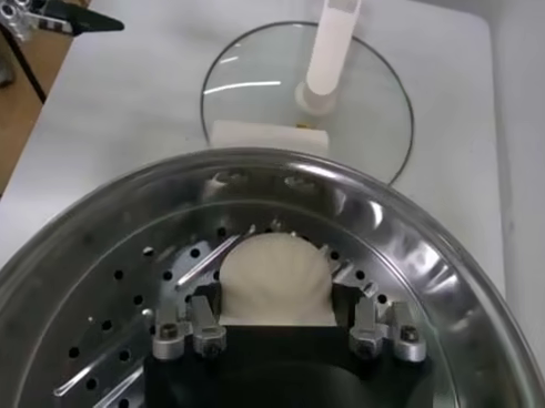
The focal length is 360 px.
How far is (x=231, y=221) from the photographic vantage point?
0.271m

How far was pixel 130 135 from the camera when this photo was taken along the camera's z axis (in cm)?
44.2

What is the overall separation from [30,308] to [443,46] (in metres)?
0.612

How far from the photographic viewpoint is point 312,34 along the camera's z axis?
0.529m

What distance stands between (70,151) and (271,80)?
0.890 feet

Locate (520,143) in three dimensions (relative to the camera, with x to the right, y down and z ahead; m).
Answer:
(0.322, -0.079, 0.483)

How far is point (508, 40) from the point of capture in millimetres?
552

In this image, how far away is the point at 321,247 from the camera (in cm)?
27.1

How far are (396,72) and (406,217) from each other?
0.389 meters

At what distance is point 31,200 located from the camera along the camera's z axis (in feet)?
1.315

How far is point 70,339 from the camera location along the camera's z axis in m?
0.229

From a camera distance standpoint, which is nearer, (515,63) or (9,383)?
(9,383)

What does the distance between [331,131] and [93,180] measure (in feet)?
0.990

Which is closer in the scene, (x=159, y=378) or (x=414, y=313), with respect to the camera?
(x=159, y=378)

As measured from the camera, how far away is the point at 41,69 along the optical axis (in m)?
1.250

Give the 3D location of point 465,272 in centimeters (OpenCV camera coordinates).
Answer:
(10.6, 3.8, 20.3)

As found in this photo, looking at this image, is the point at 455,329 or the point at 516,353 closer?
the point at 516,353

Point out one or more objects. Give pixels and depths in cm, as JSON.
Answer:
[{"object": "off-white baozi", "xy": [275, 277], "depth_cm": 22.7}]
